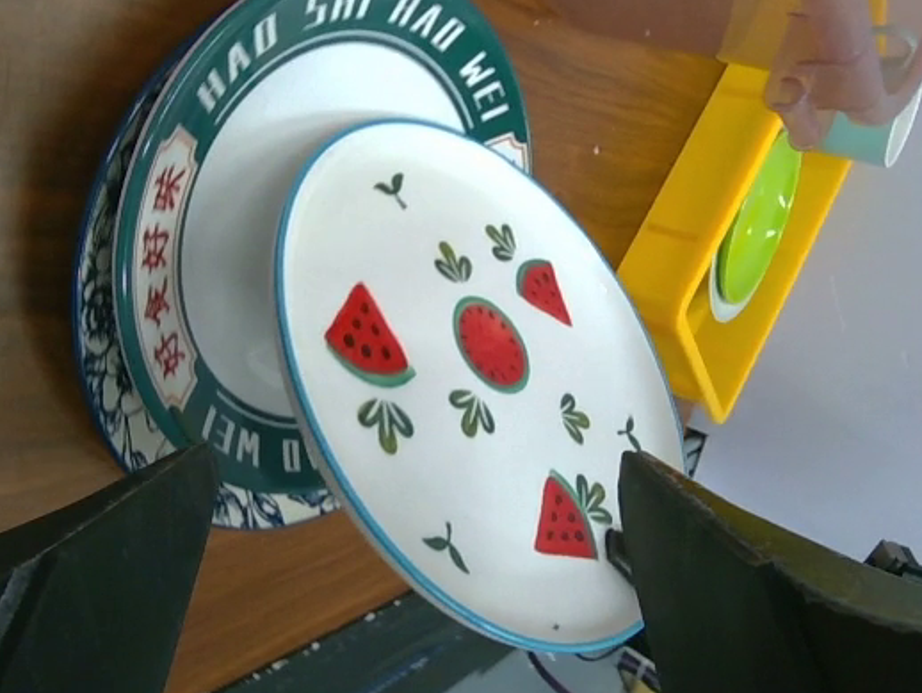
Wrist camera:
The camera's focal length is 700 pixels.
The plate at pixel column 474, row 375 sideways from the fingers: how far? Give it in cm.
1.7 cm to the right
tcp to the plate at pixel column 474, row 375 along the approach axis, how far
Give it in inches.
around 3.1 in
